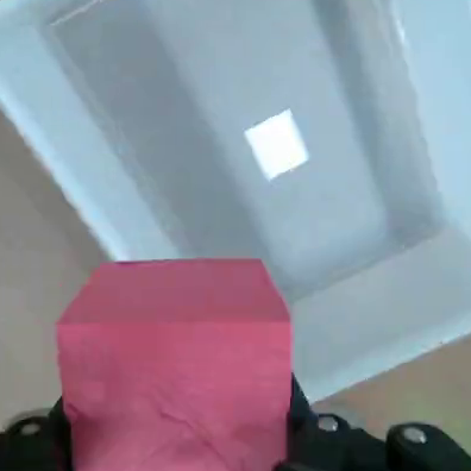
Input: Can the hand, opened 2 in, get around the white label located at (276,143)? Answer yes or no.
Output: yes
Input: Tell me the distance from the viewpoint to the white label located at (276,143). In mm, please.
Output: Somewhere near 355 mm.
